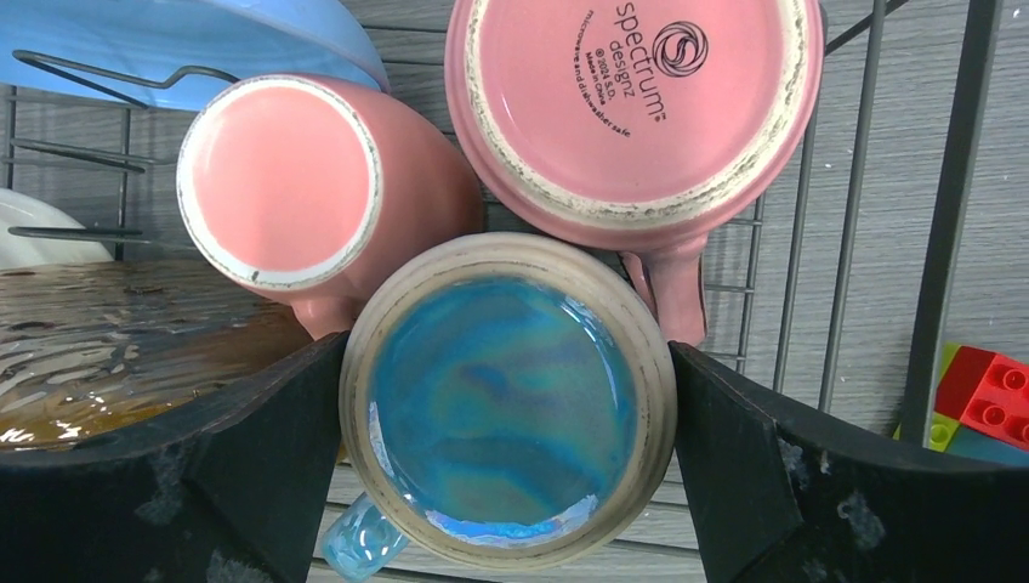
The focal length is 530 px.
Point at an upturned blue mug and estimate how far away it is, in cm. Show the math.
Pixel: (504, 407)
Endpoints: (339, 413), (676, 387)
Apparent size = √((676 - 339)² + (413 - 387)²) = 338 px
Actual size ≈ 8.1 cm
Depth = focal length · actual size / apparent size = 530 · 8.1 / 338 = 12.7 cm
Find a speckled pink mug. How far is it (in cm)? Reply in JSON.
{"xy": [631, 97], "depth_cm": 12.0}
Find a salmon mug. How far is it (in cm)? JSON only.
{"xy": [285, 182], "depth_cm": 14.0}
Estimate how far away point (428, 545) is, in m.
0.12
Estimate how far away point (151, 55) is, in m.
0.21
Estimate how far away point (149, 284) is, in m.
0.19
